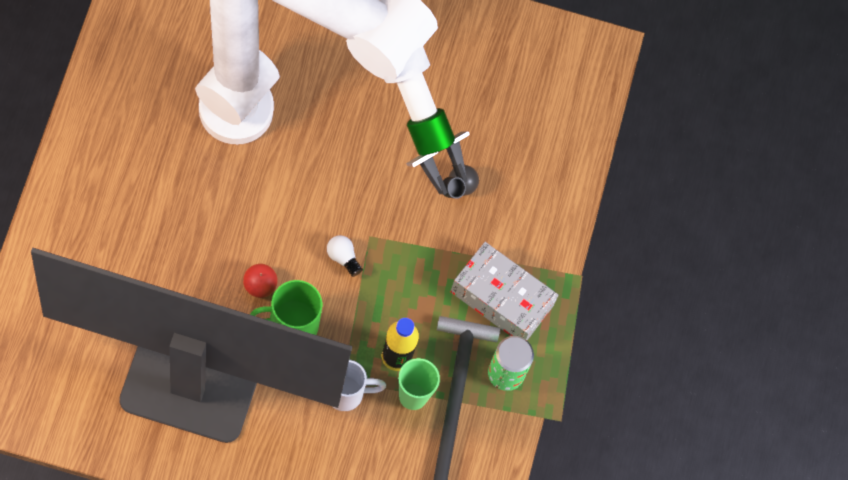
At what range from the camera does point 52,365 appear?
397.4 cm

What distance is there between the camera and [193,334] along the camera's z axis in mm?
3708

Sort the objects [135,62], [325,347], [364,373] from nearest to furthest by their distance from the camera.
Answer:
[325,347]
[364,373]
[135,62]

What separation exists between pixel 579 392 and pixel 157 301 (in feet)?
5.166

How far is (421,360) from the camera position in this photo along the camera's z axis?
3925 mm

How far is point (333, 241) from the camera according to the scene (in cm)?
406.0

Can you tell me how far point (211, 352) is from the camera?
377.0 cm

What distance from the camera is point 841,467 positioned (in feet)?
16.273

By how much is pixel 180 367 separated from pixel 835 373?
180.5cm

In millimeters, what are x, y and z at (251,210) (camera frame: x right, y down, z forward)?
(-312, -53, 4110)

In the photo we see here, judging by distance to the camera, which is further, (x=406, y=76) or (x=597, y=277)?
(x=597, y=277)

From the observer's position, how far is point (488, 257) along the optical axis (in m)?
4.052

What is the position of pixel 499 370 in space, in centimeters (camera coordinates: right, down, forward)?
(13.1, 22.7, 395.4)

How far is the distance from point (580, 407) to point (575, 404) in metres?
0.013

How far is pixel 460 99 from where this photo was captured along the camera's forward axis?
4.227 meters

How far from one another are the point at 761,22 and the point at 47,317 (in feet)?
7.034

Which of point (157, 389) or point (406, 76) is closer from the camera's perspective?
point (406, 76)
